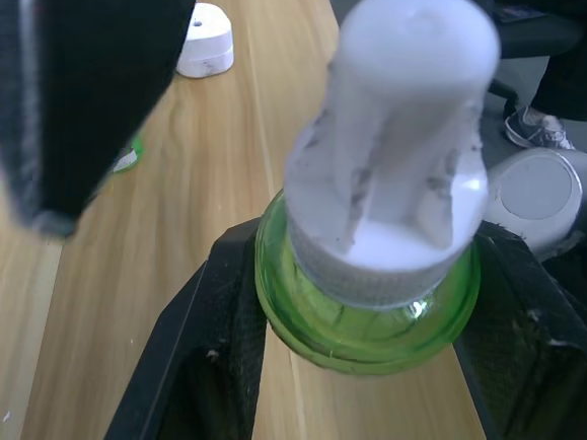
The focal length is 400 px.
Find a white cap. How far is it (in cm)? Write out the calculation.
Pixel: (208, 49)
Endpoints: (201, 77), (220, 9)
Apparent size = sqrt((220 - 201)^2 + (77 - 9)^2) = 71 px
Real size ≈ 6.2 cm
Distance = focal length * real size / apparent size = 400 * 6.2 / 71 = 34.9 cm
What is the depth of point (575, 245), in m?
0.315
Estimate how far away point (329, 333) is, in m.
0.065
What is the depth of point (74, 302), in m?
0.236
